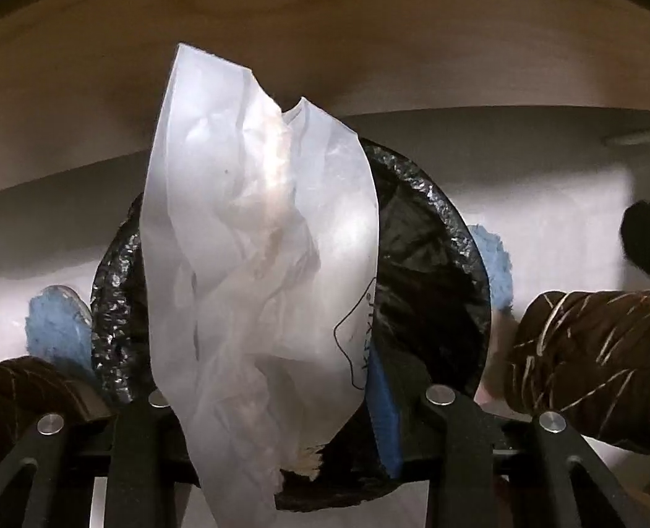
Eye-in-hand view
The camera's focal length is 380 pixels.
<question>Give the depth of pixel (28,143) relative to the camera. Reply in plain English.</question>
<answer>Looks like 160 millimetres.</answer>
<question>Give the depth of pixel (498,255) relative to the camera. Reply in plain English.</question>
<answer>Looks like 498 millimetres.</answer>
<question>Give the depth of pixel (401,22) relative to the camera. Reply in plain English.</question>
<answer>Looks like 138 millimetres.</answer>
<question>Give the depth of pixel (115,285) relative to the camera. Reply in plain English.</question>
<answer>Looks like 227 millimetres.</answer>
